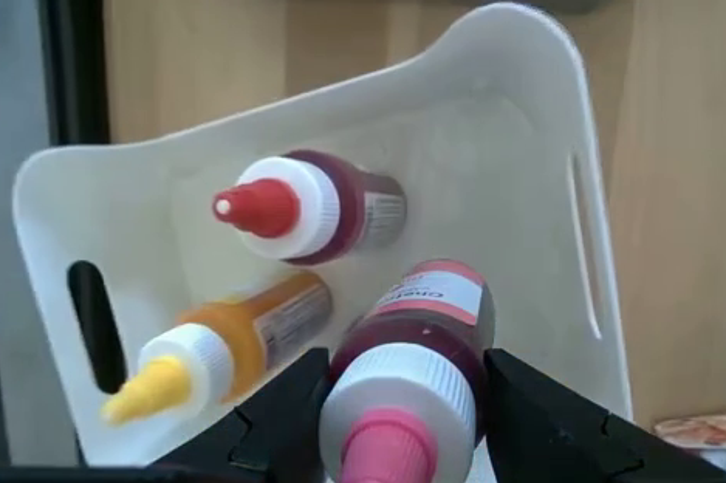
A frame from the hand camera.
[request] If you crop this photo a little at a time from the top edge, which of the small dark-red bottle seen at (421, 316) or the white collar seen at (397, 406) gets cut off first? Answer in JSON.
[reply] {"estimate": "the small dark-red bottle"}
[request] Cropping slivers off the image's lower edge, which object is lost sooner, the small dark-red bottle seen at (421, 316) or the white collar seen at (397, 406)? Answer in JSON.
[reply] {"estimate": "the white collar"}
